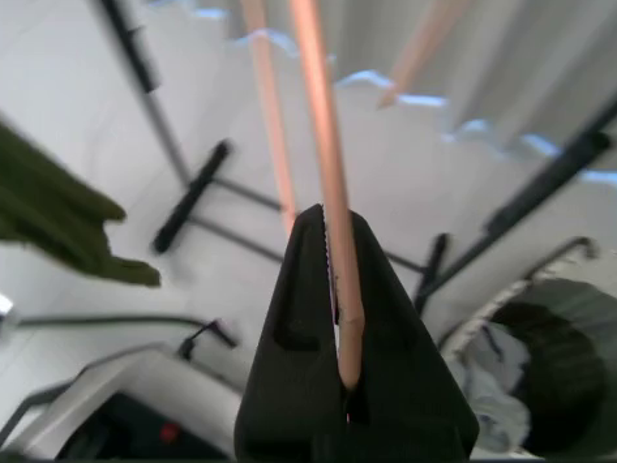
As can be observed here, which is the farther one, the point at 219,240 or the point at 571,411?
the point at 219,240

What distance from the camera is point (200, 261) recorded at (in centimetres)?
118.9

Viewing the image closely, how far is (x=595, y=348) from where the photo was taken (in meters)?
0.977

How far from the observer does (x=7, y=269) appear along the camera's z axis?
116.7 centimetres

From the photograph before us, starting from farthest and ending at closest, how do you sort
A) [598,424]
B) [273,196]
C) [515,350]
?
[273,196] → [515,350] → [598,424]

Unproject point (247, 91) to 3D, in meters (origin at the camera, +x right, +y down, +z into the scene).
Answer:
(-0.211, -0.472, 1.417)

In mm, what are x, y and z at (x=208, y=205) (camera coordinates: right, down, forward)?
(-305, -79, 1255)

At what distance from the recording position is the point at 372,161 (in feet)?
4.350

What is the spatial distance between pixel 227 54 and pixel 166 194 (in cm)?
57.4

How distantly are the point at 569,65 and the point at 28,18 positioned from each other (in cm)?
179.5

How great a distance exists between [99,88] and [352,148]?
892 millimetres

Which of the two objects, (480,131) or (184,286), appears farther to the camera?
(480,131)

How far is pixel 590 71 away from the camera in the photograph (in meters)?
1.041

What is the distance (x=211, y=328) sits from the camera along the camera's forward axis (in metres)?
1.115

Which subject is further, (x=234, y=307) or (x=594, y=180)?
(x=594, y=180)

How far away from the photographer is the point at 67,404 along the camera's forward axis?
30.16 inches

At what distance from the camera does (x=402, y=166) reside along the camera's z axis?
52.08 inches

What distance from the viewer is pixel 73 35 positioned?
1499 millimetres

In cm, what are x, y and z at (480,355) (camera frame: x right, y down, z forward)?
(42.0, 30.4, 105.1)

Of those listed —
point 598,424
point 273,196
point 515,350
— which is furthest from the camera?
point 273,196

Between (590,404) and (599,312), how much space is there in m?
0.208

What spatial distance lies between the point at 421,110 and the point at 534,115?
13.59 inches

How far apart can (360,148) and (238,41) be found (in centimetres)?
60.8
